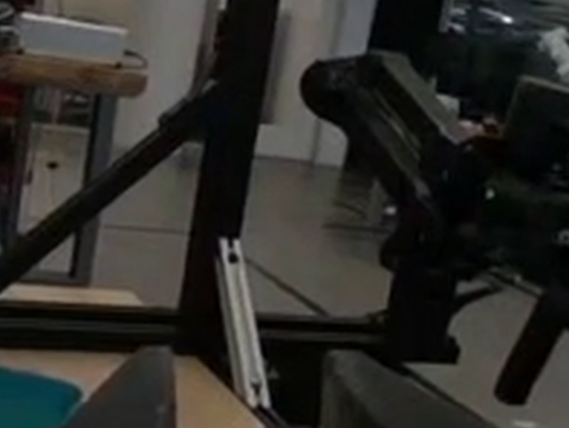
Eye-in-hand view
**Question:** At what distance from the camera does the spot at pixel (226, 368) appear?
**Answer:** around 81 cm

**Question:** Say the depth of the spot at pixel (67, 79).
**Answer:** around 257 cm

**Question:** closer to camera: the spot at pixel (278, 232) or the spot at pixel (278, 420)?
**Answer:** the spot at pixel (278, 420)

**Question:** Report the depth value at the spot at pixel (298, 203).
**Answer:** around 518 cm

**Question:** Camera distance of the spot at pixel (550, 27)?
**Answer:** around 533 cm

**Question:** the depth at the spot at pixel (154, 13)?
**Answer:** around 543 cm

